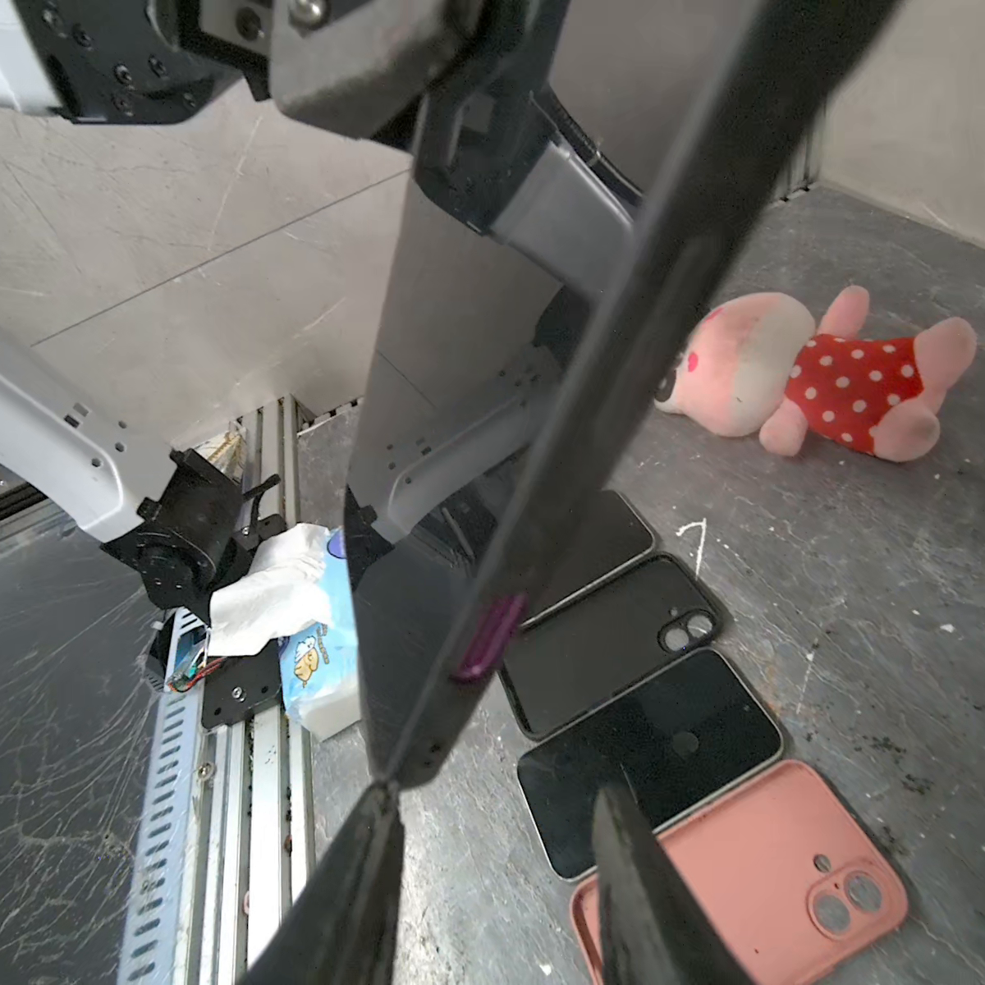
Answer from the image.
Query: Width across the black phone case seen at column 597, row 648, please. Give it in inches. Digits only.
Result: 2.6
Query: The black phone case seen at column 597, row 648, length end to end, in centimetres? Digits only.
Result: 15.3
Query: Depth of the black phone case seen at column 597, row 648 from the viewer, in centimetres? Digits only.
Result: 38.0
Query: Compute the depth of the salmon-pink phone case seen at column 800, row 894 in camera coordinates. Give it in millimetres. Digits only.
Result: 270
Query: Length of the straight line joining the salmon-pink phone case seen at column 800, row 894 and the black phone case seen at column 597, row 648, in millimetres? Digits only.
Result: 160
